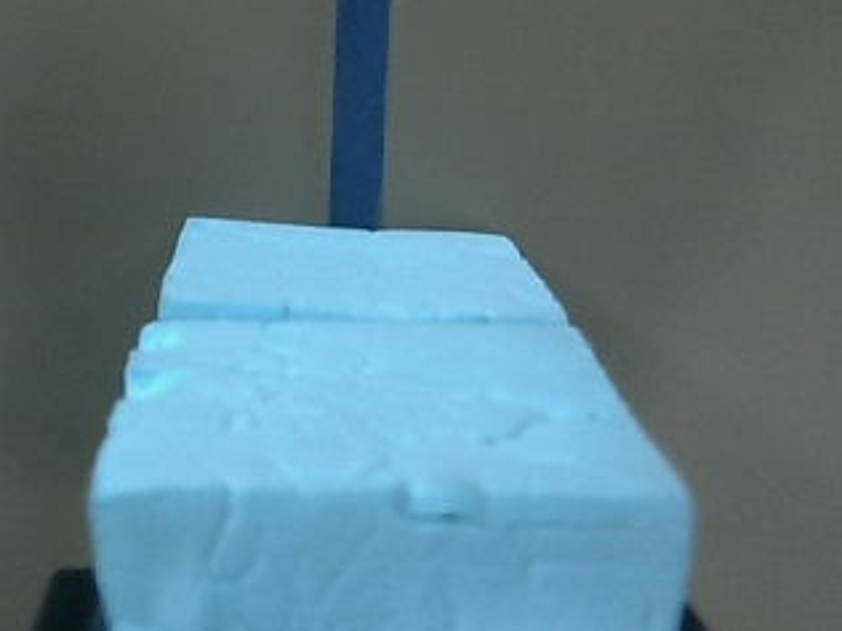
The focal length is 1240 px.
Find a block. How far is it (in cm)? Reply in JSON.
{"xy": [235, 270], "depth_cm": 20.1}
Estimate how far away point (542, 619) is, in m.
0.129
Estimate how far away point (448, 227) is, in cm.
23.1
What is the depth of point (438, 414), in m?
0.147
